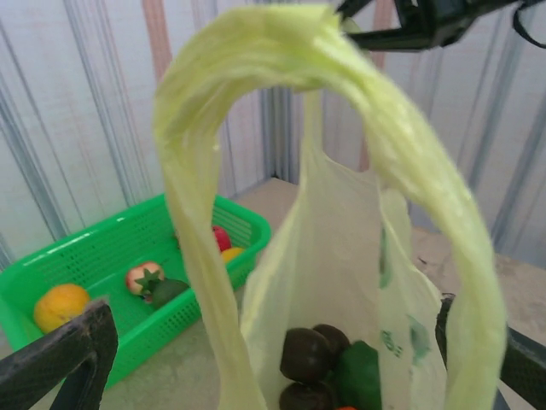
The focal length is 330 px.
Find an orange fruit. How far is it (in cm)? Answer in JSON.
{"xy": [63, 303], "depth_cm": 47.0}
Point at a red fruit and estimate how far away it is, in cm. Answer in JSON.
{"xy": [147, 272], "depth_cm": 53.6}
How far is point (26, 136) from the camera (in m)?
0.480
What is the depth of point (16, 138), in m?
0.472
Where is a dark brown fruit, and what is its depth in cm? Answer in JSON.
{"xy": [308, 356], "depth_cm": 34.8}
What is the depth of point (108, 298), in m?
0.551
